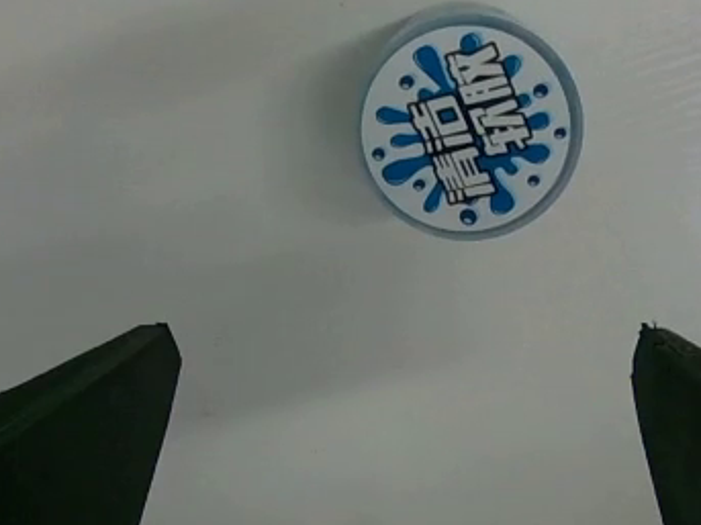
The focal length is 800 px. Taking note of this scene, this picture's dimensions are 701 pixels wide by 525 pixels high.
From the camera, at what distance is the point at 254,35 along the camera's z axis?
11.20 inches

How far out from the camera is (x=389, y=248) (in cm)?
30.6

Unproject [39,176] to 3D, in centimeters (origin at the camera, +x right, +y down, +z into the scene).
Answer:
(-11.5, -3.2, 31.1)

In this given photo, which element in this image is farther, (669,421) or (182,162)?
(182,162)

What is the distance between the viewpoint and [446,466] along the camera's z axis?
1.108 ft

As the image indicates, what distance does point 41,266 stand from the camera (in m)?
0.324

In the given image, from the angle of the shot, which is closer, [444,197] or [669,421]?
[669,421]

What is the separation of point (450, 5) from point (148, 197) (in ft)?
0.435

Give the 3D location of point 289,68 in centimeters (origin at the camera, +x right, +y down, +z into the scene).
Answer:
(-2.1, -6.9, 28.7)

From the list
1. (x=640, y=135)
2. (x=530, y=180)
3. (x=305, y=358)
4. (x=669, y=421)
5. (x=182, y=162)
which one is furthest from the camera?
(x=305, y=358)

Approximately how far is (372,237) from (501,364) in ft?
0.241

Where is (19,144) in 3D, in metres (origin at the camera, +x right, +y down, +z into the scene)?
(-0.121, -0.044, 0.307)

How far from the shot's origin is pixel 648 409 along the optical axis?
135mm

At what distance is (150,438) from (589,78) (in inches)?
7.97

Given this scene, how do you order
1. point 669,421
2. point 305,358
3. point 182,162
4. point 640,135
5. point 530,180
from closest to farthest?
1. point 669,421
2. point 530,180
3. point 640,135
4. point 182,162
5. point 305,358

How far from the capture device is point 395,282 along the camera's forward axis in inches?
12.25

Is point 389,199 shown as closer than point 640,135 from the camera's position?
Yes

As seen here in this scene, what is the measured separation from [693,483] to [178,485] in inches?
10.97

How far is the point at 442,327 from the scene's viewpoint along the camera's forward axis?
0.316m

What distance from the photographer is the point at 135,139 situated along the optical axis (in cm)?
30.2

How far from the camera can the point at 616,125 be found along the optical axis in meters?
0.281

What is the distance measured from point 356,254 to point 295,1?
3.74 inches

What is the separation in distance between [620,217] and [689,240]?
0.029 meters
